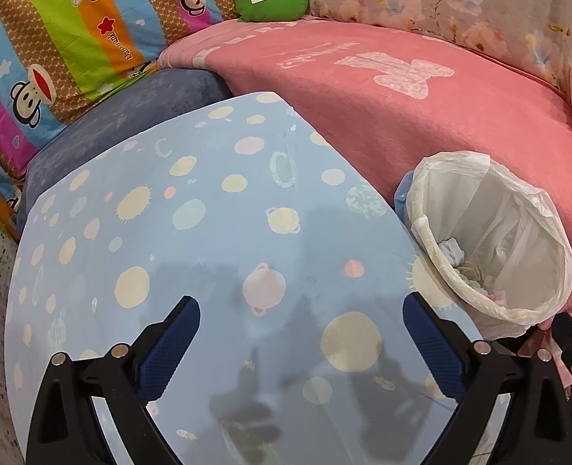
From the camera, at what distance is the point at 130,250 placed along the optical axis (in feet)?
0.91

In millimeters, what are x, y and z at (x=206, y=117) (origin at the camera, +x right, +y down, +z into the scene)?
(-156, -220, 443)

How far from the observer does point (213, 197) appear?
0.31 meters

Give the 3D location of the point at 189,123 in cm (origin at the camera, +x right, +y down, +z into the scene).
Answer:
(-18.9, -20.7, 43.8)

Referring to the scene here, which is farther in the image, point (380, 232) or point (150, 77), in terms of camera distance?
point (150, 77)

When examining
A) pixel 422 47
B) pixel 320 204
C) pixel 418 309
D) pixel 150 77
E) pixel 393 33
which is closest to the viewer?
pixel 418 309

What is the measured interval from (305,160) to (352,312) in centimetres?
21.0

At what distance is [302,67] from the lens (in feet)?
1.48

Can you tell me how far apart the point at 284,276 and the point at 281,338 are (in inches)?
2.34

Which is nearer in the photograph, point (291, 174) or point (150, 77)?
point (291, 174)

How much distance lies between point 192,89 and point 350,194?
0.63 m

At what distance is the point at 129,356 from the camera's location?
0.214 feet

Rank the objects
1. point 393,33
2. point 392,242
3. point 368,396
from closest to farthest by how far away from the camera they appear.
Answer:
1. point 368,396
2. point 392,242
3. point 393,33

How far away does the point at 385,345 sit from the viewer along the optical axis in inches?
7.52

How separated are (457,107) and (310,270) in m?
0.38

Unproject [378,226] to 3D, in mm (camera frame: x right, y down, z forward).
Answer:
(98, -6, 260)

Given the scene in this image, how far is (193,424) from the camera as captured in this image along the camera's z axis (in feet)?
0.54

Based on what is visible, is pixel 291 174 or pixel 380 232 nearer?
pixel 380 232

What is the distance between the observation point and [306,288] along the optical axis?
0.23 meters

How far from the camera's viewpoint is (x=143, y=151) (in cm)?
40.2

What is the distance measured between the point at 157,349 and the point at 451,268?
0.24m

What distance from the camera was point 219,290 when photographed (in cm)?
23.8

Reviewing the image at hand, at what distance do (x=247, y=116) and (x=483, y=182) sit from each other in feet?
1.35
